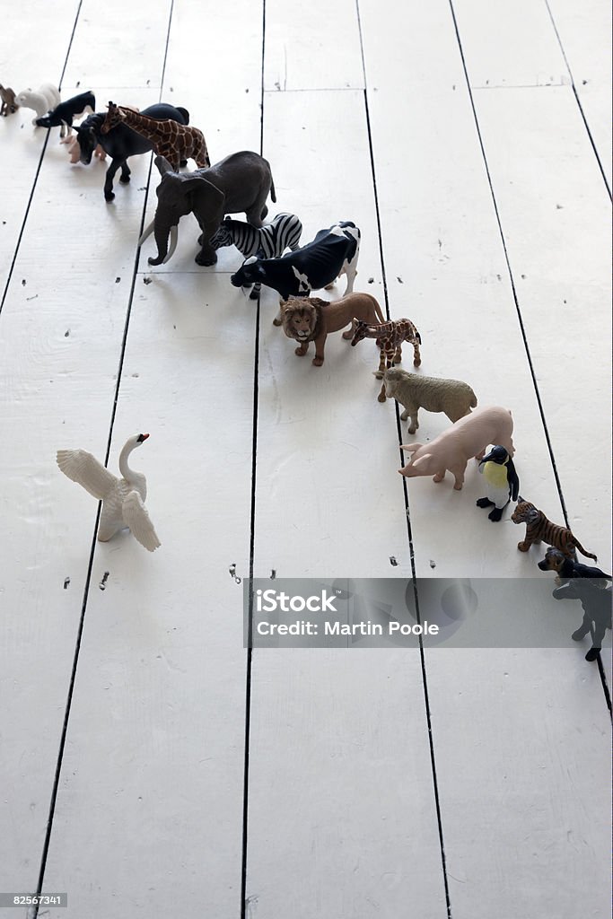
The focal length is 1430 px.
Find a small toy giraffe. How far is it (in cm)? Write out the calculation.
Pixel: (162, 136)
Edge pixels: (107, 112), (209, 160)
Span in pixels = √((209 - 107)² + (160 - 112)²) = 113 px
Physical span ≈ 10.5 cm
Depth = focal length · physical span / span in pixels = 1430 · 10.5 / 113 = 132.9 cm
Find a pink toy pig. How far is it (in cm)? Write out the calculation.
Pixel: (460, 445)
Edge pixels: (400, 474), (512, 418)
Span in pixels = √((512 - 400)² + (474 - 418)²) = 125 px
Physical span ≈ 9.9 cm
Depth = focal length · physical span / span in pixels = 1430 · 9.9 / 125 = 113.3 cm
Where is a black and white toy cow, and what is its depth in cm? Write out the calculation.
Pixel: (306, 265)
Edge pixels: (234, 285), (358, 246)
Span in pixels = √((358 - 234)² + (285 - 246)²) = 130 px
Physical span ≈ 11.1 cm
Depth = focal length · physical span / span in pixels = 1430 · 11.1 / 130 = 122.1 cm
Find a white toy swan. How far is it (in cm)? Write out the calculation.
Pixel: (114, 493)
Edge pixels: (82, 450), (156, 547)
Span in pixels = √((156 - 82)² + (547 - 450)²) = 122 px
Physical span ≈ 9.4 cm
Depth = focal length · physical span / span in pixels = 1430 · 9.4 / 122 = 110.2 cm
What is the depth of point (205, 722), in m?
1.046
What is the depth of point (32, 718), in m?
1.047
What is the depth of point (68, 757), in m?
1.032
